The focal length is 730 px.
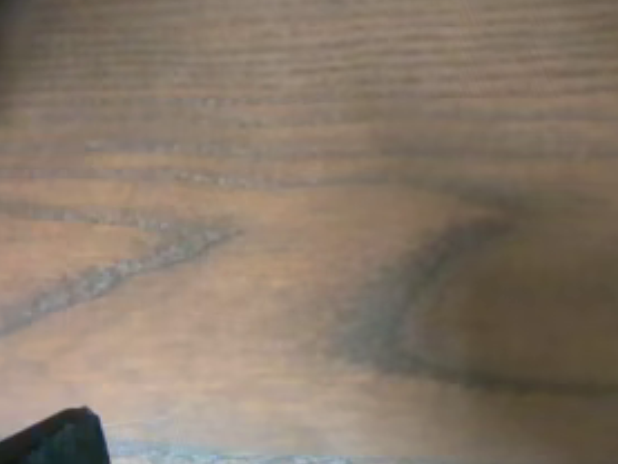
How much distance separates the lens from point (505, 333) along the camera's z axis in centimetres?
19.4

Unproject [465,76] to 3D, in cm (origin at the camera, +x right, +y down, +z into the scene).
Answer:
(4.9, -4.8, 21.9)

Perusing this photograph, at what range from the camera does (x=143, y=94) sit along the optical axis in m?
0.24

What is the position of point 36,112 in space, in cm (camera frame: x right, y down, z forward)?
(-8.2, -3.7, 24.4)

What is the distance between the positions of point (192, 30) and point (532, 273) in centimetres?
13.3

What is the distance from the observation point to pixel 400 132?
218mm

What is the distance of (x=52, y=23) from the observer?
253mm

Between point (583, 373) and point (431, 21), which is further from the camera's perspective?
point (431, 21)

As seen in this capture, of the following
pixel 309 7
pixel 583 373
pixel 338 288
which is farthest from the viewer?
pixel 309 7

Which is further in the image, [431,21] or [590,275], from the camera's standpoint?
[431,21]

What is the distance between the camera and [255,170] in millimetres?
224

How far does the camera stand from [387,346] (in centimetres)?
20.0

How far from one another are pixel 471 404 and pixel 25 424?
0.12m

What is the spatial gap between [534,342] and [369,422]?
5.0 cm

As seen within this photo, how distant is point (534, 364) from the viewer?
7.50 inches

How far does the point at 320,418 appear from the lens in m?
0.20

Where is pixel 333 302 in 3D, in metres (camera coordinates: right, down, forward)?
(0.008, 0.020, 0.207)

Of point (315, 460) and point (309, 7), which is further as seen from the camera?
point (309, 7)

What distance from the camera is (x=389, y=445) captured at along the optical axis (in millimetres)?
193

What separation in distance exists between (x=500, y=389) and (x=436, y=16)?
0.387ft

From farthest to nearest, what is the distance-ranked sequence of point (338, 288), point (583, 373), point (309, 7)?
point (309, 7) > point (338, 288) > point (583, 373)

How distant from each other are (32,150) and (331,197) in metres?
0.09

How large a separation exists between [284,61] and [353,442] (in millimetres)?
118
